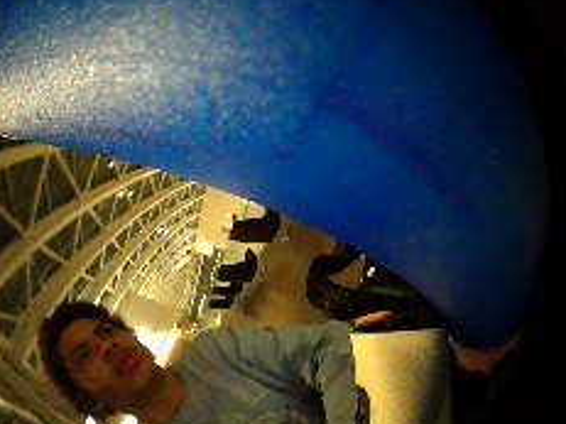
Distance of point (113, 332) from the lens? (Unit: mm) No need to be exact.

232 mm from the camera.

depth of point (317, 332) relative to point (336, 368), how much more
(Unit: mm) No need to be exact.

85 mm more distance.

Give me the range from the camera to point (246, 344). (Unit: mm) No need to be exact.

The camera is 341 mm from point (246, 344).

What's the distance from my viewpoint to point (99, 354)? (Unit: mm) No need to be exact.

171 mm from the camera.

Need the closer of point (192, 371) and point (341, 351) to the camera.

point (341, 351)

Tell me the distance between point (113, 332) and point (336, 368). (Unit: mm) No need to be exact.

About 410 mm apart.

